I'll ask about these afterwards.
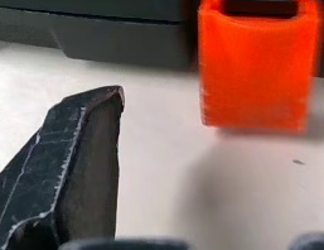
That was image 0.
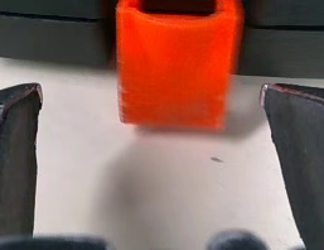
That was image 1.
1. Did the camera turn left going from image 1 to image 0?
yes
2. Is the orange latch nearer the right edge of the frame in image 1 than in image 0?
no
